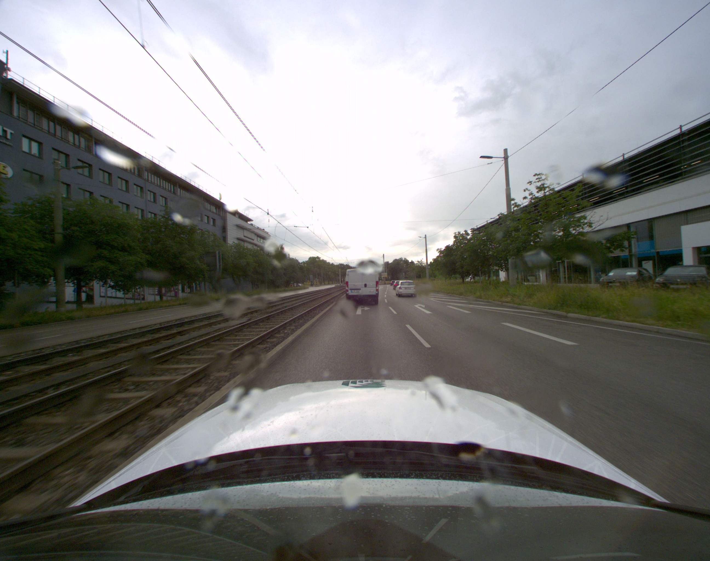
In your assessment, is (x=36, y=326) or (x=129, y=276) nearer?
(x=36, y=326)

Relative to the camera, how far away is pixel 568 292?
1152 cm

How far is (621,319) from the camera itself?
333 inches

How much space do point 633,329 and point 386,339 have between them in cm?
719

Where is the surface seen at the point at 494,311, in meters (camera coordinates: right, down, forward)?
(6.22, 1.47, 12.29)

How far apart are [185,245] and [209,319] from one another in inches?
837

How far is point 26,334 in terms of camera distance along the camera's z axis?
11831 millimetres

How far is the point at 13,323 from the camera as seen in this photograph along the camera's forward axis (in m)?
14.0

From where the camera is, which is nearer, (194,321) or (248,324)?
(248,324)

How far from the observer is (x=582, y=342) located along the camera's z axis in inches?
244

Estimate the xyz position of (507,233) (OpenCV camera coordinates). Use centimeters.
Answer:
(951, -290, 1711)

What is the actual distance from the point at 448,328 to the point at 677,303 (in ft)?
21.2

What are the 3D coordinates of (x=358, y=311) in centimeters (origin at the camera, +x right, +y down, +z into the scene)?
(-6, 156, 1291)

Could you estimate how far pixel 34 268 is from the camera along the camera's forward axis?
15632 mm

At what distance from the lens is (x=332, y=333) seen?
24.9 feet

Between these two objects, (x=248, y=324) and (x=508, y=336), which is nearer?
(x=508, y=336)

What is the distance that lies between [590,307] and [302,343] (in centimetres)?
1083

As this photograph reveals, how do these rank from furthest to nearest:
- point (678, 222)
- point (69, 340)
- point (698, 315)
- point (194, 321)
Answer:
point (678, 222)
point (194, 321)
point (69, 340)
point (698, 315)

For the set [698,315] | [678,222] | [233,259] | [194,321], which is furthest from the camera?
[233,259]

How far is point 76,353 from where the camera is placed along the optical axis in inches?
267

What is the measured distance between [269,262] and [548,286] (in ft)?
163

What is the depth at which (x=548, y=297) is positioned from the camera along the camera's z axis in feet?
41.7

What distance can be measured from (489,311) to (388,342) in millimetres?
7998
